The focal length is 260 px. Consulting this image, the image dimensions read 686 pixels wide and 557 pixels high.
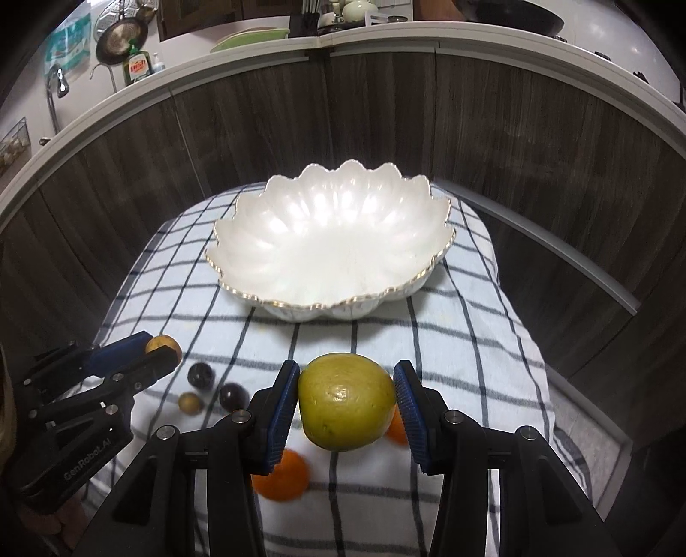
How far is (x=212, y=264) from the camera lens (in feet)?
0.823

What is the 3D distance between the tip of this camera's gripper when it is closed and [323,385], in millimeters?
33

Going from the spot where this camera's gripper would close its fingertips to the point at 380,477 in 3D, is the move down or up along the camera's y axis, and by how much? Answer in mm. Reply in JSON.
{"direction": "down", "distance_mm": 102}

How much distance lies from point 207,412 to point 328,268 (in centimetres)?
20.8

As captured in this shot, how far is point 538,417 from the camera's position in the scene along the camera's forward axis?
164 mm

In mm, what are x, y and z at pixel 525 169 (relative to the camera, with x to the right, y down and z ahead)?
(344, -243, 384)

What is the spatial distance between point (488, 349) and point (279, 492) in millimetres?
215

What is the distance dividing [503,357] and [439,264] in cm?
14.0

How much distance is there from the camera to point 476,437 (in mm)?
60

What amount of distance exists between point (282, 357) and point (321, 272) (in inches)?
4.40

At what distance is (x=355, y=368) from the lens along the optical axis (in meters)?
0.105

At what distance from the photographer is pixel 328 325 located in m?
0.267

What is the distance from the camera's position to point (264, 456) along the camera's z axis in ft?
0.197

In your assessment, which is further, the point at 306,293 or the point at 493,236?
the point at 493,236

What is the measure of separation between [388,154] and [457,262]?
479 millimetres

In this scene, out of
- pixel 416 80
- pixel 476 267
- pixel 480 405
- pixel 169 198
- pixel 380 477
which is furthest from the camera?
pixel 169 198

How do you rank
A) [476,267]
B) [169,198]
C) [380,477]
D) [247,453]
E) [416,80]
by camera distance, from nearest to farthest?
[247,453]
[380,477]
[476,267]
[416,80]
[169,198]

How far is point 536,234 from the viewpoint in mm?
444

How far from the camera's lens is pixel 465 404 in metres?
0.194

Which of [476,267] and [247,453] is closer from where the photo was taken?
[247,453]

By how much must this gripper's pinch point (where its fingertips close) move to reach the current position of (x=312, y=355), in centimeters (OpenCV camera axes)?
(-3.5, 2.2, 11.6)

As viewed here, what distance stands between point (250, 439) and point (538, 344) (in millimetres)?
754

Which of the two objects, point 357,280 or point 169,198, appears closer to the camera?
point 357,280

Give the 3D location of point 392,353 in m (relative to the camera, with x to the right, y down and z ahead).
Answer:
(0.041, 0.054, 0.237)

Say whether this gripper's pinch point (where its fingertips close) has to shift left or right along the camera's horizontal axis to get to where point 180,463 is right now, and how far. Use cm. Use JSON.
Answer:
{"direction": "left", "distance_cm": 4.8}

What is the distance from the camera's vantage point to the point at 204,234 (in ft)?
1.307

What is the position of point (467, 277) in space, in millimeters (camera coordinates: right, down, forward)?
(139, -20, 285)
